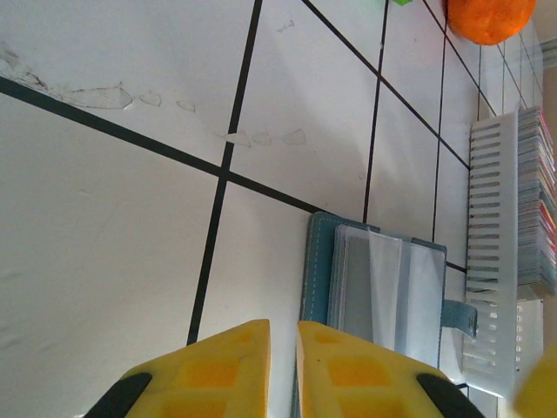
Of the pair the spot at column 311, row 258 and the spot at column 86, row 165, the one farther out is the spot at column 311, row 258.
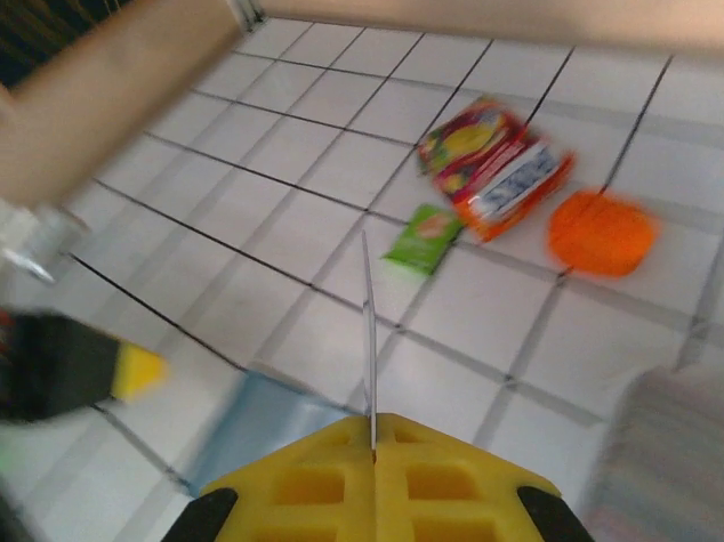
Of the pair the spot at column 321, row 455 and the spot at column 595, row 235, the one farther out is the spot at column 595, row 235.
